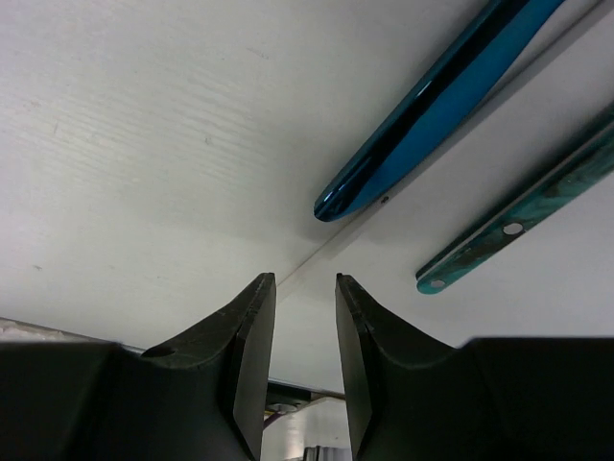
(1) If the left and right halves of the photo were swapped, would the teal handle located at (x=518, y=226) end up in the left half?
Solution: yes
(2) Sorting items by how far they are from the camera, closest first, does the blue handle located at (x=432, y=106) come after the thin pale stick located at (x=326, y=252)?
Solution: no
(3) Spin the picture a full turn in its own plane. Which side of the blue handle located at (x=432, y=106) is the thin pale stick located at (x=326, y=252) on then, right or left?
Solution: left
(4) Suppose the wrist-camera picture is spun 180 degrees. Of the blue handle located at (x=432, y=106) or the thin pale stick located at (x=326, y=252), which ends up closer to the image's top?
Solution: the thin pale stick
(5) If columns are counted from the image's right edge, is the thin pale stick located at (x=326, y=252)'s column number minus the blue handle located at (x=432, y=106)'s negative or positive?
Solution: positive
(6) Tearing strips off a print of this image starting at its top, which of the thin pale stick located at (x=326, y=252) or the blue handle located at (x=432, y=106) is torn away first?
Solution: the blue handle
